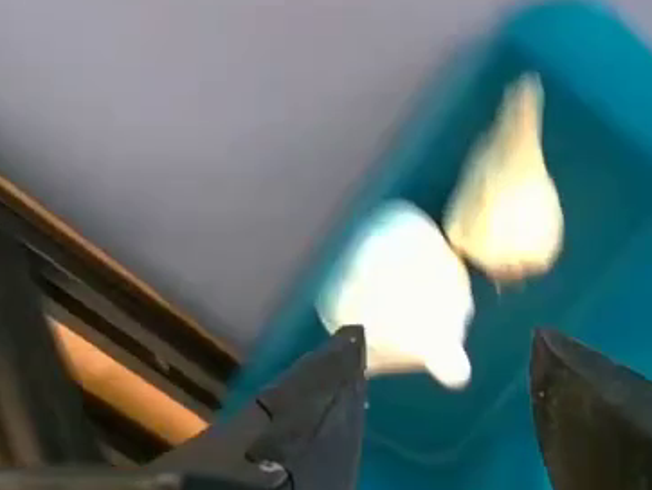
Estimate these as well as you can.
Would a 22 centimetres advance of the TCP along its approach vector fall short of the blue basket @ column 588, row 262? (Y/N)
N

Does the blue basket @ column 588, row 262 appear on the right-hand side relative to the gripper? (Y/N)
Y

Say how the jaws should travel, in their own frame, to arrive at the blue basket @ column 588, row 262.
right: 7.8 centimetres / down: 3.3 centimetres / forward: 13.2 centimetres

